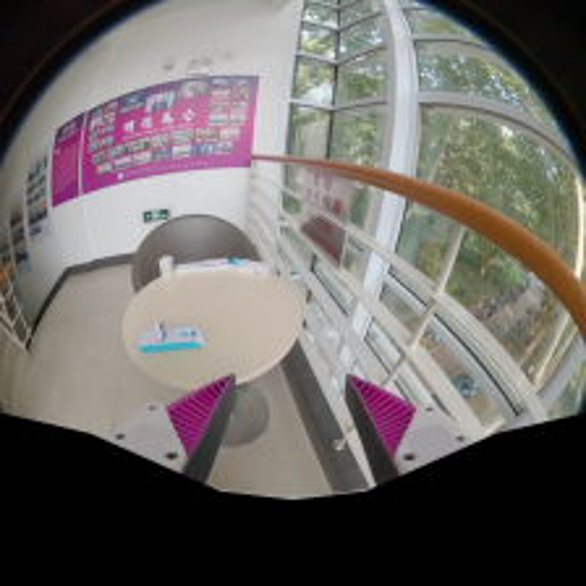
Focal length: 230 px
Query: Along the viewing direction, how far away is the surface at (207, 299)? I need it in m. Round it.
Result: Its depth is about 0.72 m.
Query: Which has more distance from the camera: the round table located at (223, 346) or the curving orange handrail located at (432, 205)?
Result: Probably the round table.
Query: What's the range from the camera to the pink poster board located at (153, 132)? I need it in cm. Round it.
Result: Approximately 162 cm.
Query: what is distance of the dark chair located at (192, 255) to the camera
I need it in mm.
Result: Maybe 1370 mm.
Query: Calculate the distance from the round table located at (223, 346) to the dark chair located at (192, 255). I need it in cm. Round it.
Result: Just about 101 cm.
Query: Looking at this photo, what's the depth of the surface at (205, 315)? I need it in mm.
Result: Approximately 657 mm.
